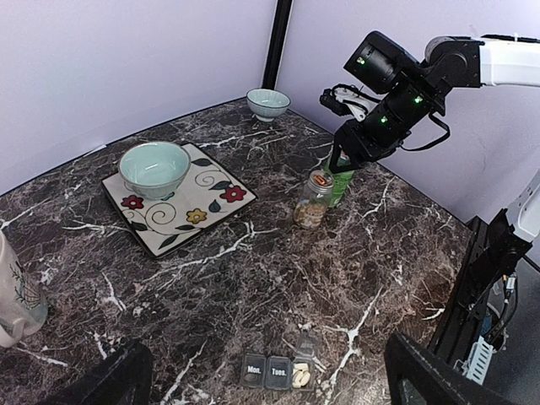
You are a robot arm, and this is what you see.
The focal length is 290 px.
> how far away is the point at column 40, row 80 from the camera in this shot
(Unit: inches) No need to be exact.
about 15 in
> how far away is the point at column 395, row 362 from the camera in this shot
(Unit: inches) No need to be exact.
about 3 in
> what's the real distance the pills at pixel column 301, row 376 to the point at column 71, row 33
(Unit: inches) No need to be exact.
about 26 in
> need distance the point at column 395, row 362 to the point at column 150, row 39
(Unit: inches) No need to be exact.
about 26 in
> how far past the pills at pixel column 301, row 376 is the point at column 150, row 39, depth-wise
(Unit: inches) No need to be exact.
about 9 in
